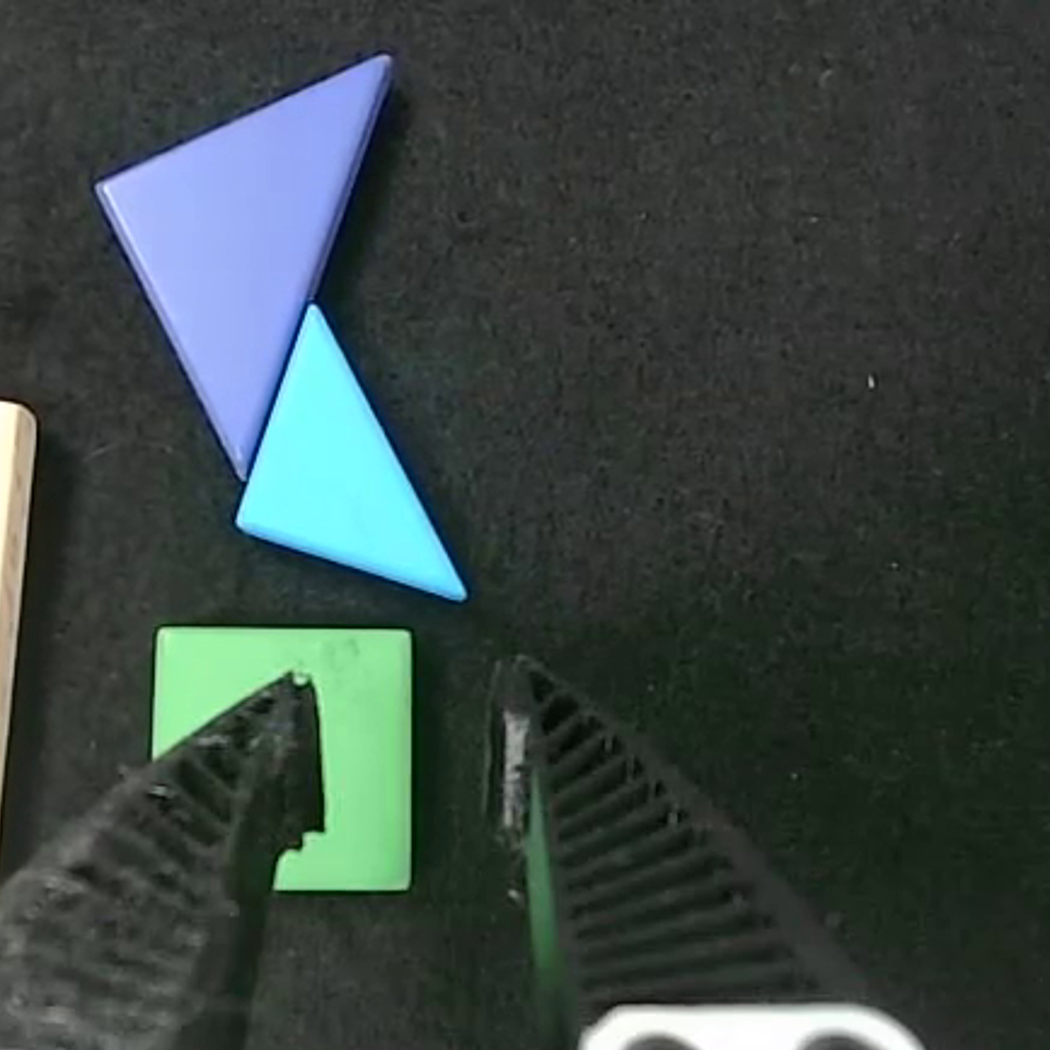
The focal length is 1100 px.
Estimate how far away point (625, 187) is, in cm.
17.5
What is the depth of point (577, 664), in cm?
16.5
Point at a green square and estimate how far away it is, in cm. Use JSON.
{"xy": [366, 760], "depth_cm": 15.4}
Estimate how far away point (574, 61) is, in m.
0.178
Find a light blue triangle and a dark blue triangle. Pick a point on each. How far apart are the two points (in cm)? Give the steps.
Light blue triangle: pixel (344, 485), depth ~ 15.9 cm
Dark blue triangle: pixel (243, 231), depth ~ 16.2 cm
Offset across the image ~ 4.1 cm
Depth offset = 16.2 - 15.9 = 0.3 cm
Total distance = sqrt(offset across the image**2 + depth offset**2) = sqrt(4.1**2 + 0.3**2) = 4.1 cm
